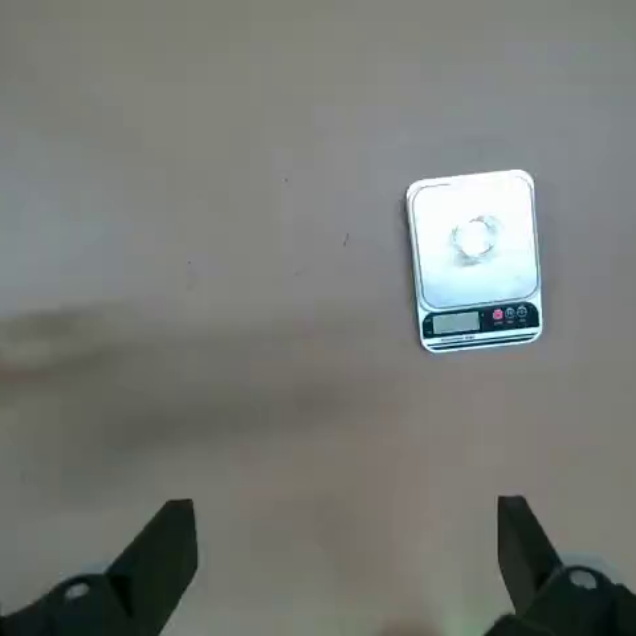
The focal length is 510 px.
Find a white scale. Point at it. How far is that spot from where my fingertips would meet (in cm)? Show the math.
Where the fingertips would meet: at (351, 500), depth ≈ 15.6 cm
White scale: at (473, 224), depth ≈ 58.3 cm
Ahead = object depth − fingertip depth = 58.3 − 15.6 = 42.7 cm
Right of the fingertips ≈ 11.6 cm
Down from the fingertips ≈ -16.3 cm
Distance = √(ahead² + right² + down²) = √(42.7² + 11.6² + (-16.3)²) = 47.2 cm
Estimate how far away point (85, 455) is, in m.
0.659
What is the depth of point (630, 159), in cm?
60.0
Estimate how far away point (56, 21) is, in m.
0.578
